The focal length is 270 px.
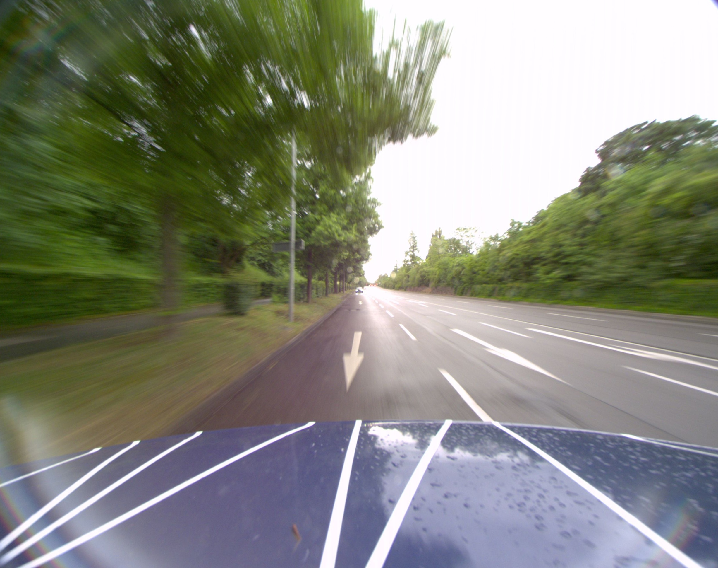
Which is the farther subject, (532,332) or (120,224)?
(120,224)

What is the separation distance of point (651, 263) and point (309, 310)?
55.7 ft

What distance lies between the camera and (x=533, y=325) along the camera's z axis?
10.5 m

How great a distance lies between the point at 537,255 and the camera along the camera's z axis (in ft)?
67.4

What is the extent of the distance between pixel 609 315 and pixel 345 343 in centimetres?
1410

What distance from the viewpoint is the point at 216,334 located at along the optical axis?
20.4 feet

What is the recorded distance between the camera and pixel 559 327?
9783 mm

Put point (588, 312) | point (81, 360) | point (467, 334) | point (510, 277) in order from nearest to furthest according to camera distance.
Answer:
1. point (81, 360)
2. point (467, 334)
3. point (588, 312)
4. point (510, 277)

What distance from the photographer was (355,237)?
14975mm

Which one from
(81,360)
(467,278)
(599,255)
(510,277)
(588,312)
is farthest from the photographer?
(467,278)

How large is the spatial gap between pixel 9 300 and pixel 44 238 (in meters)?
4.87

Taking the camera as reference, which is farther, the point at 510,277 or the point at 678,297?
the point at 510,277

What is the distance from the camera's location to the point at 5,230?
8.18 metres

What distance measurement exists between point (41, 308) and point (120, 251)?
6242 millimetres

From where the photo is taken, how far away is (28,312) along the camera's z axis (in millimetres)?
5898

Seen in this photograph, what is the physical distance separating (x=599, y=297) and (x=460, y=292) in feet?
62.5

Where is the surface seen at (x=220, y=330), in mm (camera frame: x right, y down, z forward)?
(-3452, 1150, 6635)

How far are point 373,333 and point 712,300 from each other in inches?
528

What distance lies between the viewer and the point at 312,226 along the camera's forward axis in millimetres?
15429

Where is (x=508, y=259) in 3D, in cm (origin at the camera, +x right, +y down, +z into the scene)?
(1386, -225, 2473)

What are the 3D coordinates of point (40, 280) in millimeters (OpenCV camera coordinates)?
(-7296, -77, 6105)

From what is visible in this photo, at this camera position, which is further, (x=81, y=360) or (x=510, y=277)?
(x=510, y=277)

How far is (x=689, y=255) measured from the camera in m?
11.3
